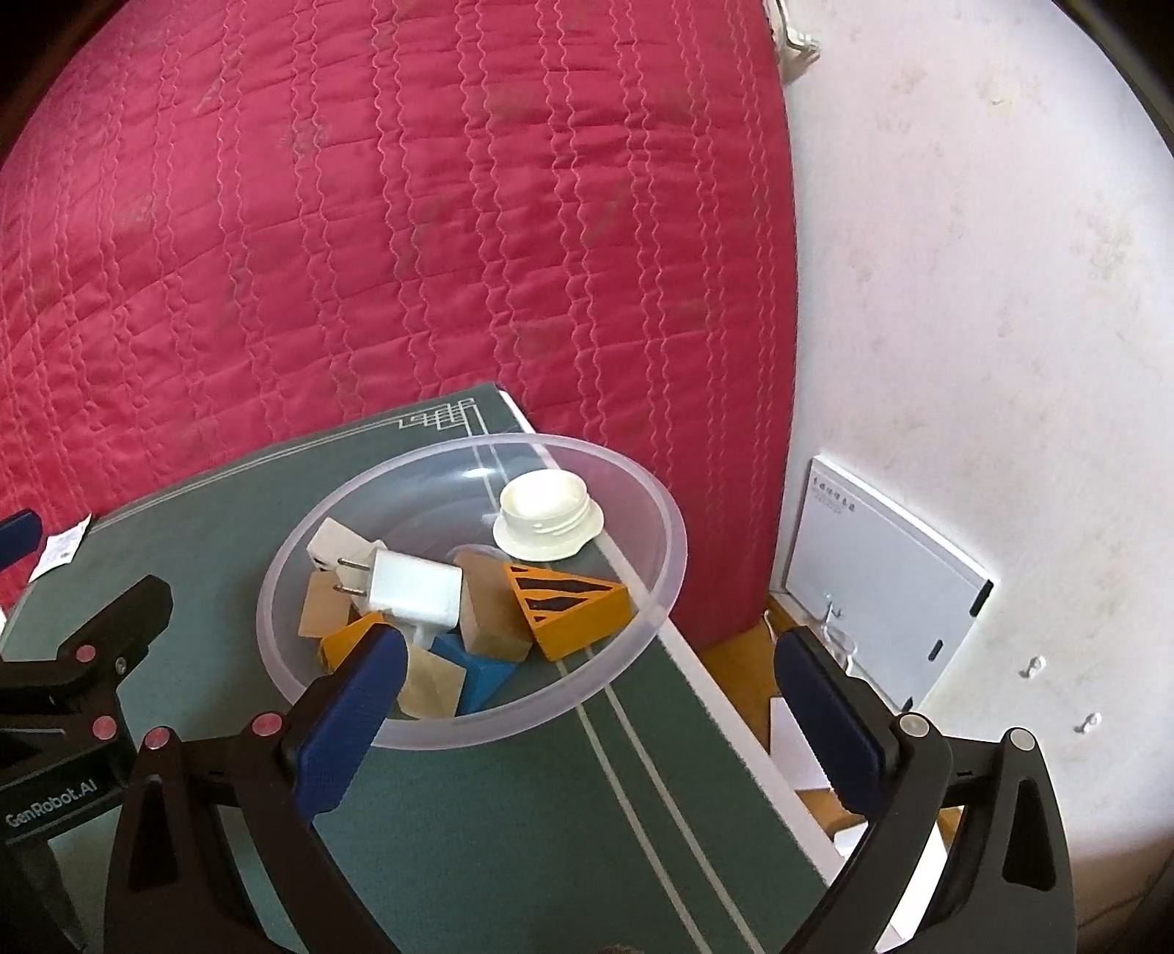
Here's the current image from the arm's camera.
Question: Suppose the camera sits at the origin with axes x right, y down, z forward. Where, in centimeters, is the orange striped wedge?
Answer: (-0.6, 4.4, 17.7)

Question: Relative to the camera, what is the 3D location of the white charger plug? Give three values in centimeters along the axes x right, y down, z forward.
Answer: (-7.7, 4.0, 18.5)

